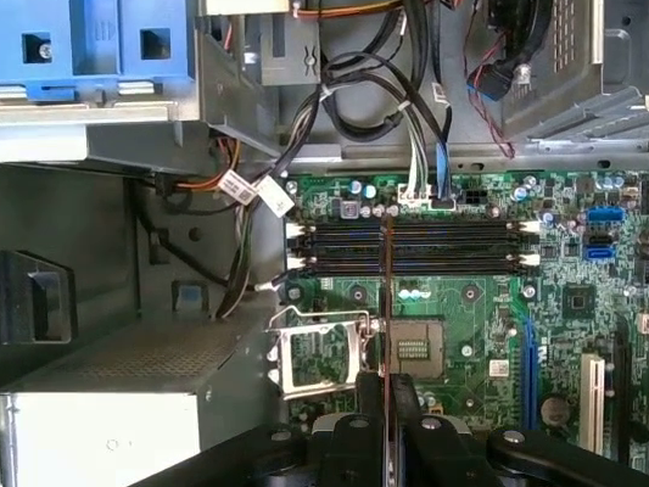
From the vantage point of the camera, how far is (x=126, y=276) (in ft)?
1.073

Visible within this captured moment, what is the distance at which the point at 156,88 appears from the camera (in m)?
0.175

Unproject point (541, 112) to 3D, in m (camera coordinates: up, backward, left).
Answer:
(0.068, -0.242, -0.112)

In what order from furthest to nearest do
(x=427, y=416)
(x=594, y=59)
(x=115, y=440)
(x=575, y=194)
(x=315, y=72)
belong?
(x=575, y=194) > (x=315, y=72) > (x=115, y=440) > (x=594, y=59) > (x=427, y=416)

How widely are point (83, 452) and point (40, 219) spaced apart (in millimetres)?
107

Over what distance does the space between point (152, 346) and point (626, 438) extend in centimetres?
30.6

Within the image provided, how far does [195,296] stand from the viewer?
34.3cm

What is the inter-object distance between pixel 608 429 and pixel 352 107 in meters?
0.276

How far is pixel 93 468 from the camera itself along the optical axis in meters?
0.197

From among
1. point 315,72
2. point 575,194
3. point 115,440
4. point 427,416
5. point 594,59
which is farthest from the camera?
point 575,194

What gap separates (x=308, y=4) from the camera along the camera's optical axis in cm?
27.0

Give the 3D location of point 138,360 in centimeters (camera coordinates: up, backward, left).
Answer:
(-5.6, -23.5, 8.9)

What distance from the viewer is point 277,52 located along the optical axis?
27.3 centimetres

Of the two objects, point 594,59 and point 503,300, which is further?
point 503,300

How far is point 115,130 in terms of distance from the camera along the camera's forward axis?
0.663 feet

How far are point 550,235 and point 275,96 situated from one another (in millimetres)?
201

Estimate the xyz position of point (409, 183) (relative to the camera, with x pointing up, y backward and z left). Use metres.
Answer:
(0.035, -0.279, -0.050)

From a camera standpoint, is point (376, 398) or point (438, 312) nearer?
point (376, 398)

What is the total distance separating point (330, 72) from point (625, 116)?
0.162m

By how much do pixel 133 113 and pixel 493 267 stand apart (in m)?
0.230

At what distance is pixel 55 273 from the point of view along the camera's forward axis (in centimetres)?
19.5

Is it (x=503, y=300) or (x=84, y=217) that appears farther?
(x=503, y=300)

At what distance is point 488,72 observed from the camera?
264mm
